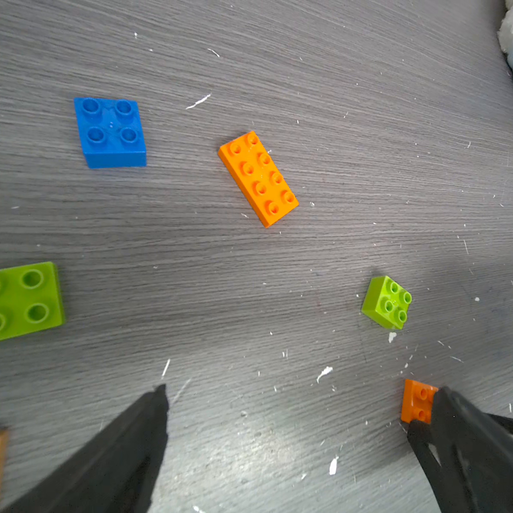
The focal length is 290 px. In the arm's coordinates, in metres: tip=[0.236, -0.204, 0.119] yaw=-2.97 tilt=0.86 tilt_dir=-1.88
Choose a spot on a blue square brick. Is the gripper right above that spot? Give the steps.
Blue square brick: at (109, 125)
Going straight down, the gripper lands at: (218, 371)
Gap right in the image ≈ -0.077 m
Gap up in the image ≈ 0.131 m
Image right, in the arm's axes = (cos(yaw), sin(yaw)) = (cos(-2.97), sin(-2.97)) = (-0.985, -0.171)
Image up, in the arm's axes = (-sin(yaw), cos(yaw)) = (0.171, -0.985)
Move = gap right * image right + gap up * image up = -0.077 * (-0.985, -0.171) + 0.131 * (0.171, -0.985) = (0.098, -0.116) m
Goal = tip + move = (0.236, -0.204) + (0.098, -0.116) = (0.334, -0.320) m
Distance to move = sqrt(0.098^2 + (-0.116)^2) = 0.152 m
Lined up (within 0.02 m)? 0.152 >= 0.02, so no
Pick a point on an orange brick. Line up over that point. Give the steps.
Orange brick: at (246, 159)
Going straight down, the gripper lands at: (218, 371)
Gap right in the image ≈ 0.009 m
Gap up in the image ≈ 0.140 m
Image right, in the arm's axes = (cos(yaw), sin(yaw)) = (cos(-2.97), sin(-2.97)) = (-0.985, -0.171)
Image up, in the arm's axes = (-sin(yaw), cos(yaw)) = (0.171, -0.985)
Move = gap right * image right + gap up * image up = 0.009 * (-0.985, -0.171) + 0.140 * (0.171, -0.985) = (0.015, -0.139) m
Goal = tip + move = (0.236, -0.204) + (0.015, -0.139) = (0.251, -0.343) m
Distance to move = sqrt(0.015^2 + (-0.139)^2) = 0.140 m
Lined up already (within 0.02 m)? 0.140 >= 0.02, so no
